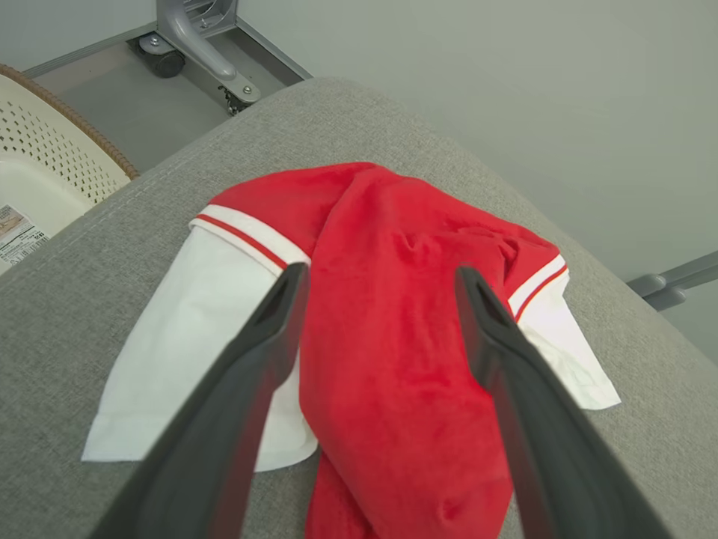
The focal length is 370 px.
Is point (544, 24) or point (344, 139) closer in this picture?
point (344, 139)

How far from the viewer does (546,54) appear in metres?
0.478

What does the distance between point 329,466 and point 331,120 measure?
0.202 metres

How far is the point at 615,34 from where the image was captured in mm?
424

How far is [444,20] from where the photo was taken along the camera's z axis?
0.509m

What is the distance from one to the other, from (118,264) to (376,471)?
0.139 m

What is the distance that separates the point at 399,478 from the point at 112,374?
0.104 m

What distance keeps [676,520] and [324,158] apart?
1.038ft

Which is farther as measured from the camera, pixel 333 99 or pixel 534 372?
pixel 333 99

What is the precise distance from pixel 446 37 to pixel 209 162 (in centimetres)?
48.5

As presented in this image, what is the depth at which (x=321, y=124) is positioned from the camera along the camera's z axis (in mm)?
236

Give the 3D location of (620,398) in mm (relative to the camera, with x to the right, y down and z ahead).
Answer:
(170, 84, 229)

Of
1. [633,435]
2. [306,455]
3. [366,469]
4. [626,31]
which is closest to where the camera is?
[366,469]

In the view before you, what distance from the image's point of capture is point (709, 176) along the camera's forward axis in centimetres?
48.4

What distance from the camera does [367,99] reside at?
264 mm

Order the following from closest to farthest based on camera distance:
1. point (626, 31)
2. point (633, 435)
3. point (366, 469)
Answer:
1. point (366, 469)
2. point (633, 435)
3. point (626, 31)

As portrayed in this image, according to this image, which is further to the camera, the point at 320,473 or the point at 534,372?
the point at 320,473

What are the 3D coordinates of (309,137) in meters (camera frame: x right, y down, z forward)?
(-0.031, -0.084, 0.228)

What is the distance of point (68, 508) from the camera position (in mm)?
126

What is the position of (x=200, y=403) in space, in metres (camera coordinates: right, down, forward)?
(-0.028, 0.024, 0.065)

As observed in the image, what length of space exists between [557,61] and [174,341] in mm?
578

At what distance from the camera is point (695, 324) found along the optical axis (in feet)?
2.233

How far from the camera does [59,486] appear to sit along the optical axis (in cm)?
12.7
